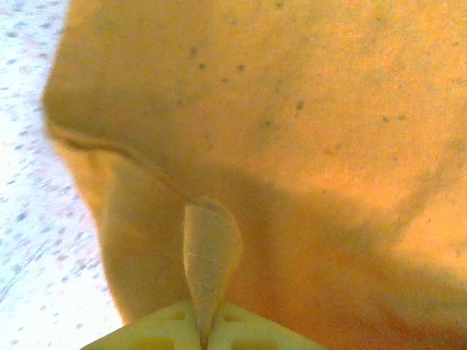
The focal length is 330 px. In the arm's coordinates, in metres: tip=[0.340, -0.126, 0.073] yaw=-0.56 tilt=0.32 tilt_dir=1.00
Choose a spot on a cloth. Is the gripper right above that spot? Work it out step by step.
Cloth: pixel (313, 116)
Going straight down, the gripper lands at: (204, 254)
Error right in the image: about 0.046 m
Error up in the image: about 0.062 m
Image right, in the arm's axes = (cos(yaw), sin(yaw)) = (cos(-0.56), sin(-0.56)) = (0.847, -0.531)
Image up, in the arm's axes = (-sin(yaw), cos(yaw)) = (0.531, 0.847)
Move = error right * image right + error up * image up = 0.046 * (0.847, -0.531) + 0.062 * (0.531, 0.847) = (0.072, 0.028) m
Target = tip + move = (0.340, -0.126) + (0.072, 0.028) = (0.412, -0.098) m
Distance to move = sqrt(0.072^2 + 0.028^2) = 0.077 m
Lined up (within 0.02 m)? 0.077 >= 0.02, so no
